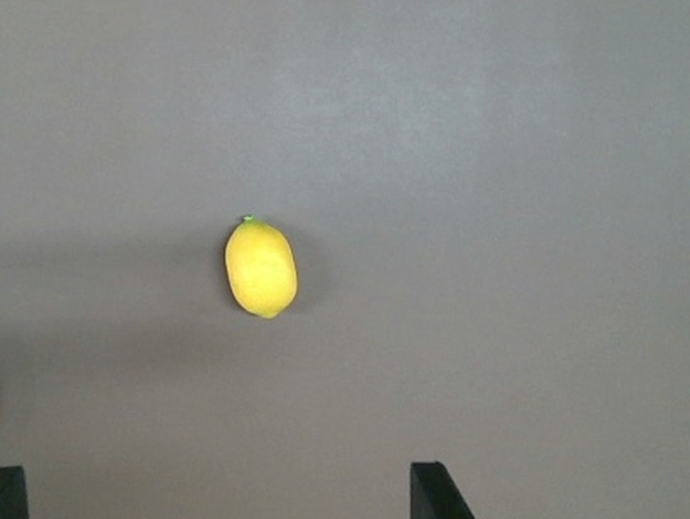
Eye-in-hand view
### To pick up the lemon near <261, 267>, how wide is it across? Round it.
around 0.06 m

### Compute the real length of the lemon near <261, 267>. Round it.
around 0.09 m

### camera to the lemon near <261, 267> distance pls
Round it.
around 0.56 m

